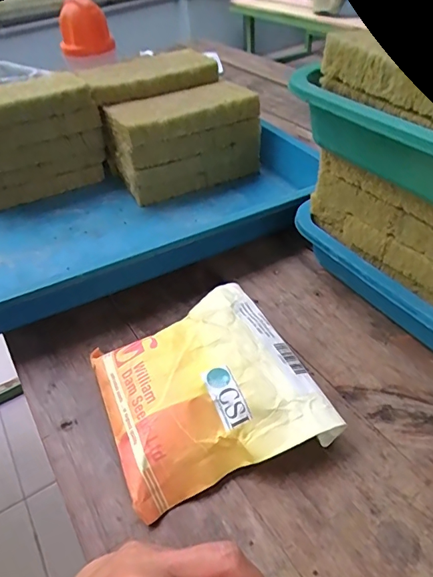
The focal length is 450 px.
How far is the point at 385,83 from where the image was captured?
24.8 cm

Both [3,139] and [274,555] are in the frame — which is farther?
[3,139]

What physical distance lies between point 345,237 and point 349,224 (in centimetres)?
1.2

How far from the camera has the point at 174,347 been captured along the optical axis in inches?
11.29

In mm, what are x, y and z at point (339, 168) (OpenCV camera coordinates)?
(86, -84, 315)

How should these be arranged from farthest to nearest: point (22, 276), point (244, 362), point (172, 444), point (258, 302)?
point (22, 276), point (258, 302), point (244, 362), point (172, 444)

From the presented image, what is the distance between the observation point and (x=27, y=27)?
1047mm

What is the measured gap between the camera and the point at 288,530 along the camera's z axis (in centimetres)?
23.5

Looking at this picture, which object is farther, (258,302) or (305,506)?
(258,302)

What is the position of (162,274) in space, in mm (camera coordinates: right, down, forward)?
(-47, -12, 383)

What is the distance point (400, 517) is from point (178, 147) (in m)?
0.361

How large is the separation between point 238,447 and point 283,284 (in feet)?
0.527

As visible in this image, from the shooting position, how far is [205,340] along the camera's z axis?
28.9 cm

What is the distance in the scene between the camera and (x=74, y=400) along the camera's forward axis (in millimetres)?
303

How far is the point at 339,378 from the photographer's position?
30.3 centimetres

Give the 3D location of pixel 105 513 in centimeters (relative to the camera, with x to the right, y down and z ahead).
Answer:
(-6.1, 12.4, 24.6)

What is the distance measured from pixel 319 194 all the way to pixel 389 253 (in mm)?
70

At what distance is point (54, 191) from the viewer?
50.6cm

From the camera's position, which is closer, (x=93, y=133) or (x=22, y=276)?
(x=22, y=276)

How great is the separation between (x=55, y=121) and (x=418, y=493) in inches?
17.32

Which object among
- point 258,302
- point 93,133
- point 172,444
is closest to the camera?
point 172,444

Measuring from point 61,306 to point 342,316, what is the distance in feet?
0.718

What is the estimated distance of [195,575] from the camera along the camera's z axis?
18.9cm
